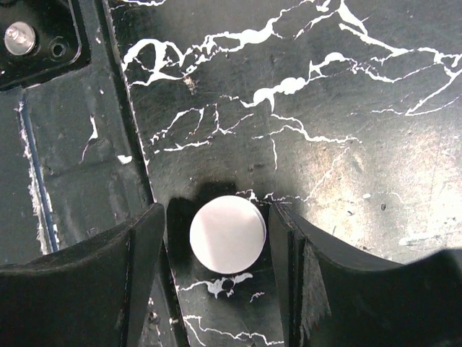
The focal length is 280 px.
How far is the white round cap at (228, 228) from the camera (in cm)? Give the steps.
Real size ≈ 4.0 cm
Endpoints: (228, 196), (228, 273)
Size in pixels = 273 - 196 = 77 px
Depth = focal length × real size / size in pixels = 280 × 4.0 / 77 = 14.5 cm
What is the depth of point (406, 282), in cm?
4.3
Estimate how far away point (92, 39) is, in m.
0.169
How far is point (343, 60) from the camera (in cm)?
14.9
